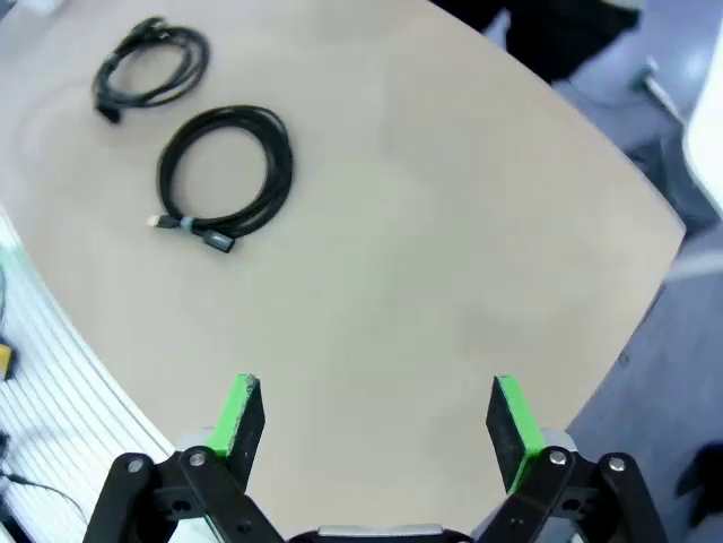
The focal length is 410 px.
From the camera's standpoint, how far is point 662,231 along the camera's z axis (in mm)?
405

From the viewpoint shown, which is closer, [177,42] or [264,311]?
[264,311]

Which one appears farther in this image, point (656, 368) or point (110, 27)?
point (656, 368)

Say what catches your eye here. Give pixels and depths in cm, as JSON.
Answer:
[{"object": "smooth table", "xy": [452, 226], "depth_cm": 40.9}]

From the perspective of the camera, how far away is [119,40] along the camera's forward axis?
0.445 meters

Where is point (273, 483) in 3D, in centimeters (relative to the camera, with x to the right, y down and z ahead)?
(-9.4, 21.3, 38.8)

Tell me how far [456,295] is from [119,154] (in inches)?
16.96

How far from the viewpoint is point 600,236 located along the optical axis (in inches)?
15.97

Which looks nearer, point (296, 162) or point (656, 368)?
point (296, 162)

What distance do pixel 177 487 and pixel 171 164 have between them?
402 millimetres

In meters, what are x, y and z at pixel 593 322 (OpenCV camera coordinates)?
(0.251, 0.046, 0.397)

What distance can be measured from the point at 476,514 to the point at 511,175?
367mm

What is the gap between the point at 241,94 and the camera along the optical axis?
1.406 feet

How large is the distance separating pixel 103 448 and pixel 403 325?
537mm

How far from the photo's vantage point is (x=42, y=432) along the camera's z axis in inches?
21.33

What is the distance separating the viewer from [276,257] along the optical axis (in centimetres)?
41.0

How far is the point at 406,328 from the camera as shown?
1.316ft

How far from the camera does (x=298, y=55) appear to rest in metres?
0.431
